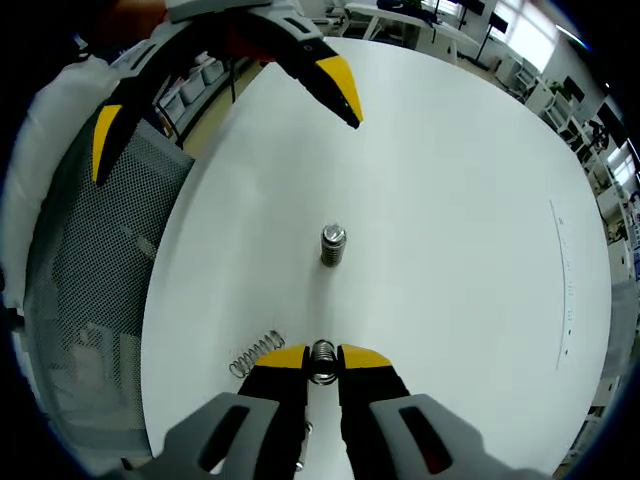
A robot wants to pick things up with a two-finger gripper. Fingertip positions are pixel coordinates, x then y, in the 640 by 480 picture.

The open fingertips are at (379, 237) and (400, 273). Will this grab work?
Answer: No

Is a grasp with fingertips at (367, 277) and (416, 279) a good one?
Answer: No

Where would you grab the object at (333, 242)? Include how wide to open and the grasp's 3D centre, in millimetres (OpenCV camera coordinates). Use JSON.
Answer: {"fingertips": [[306, 246], [358, 252]], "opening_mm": 38, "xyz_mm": [6, 1, 152]}

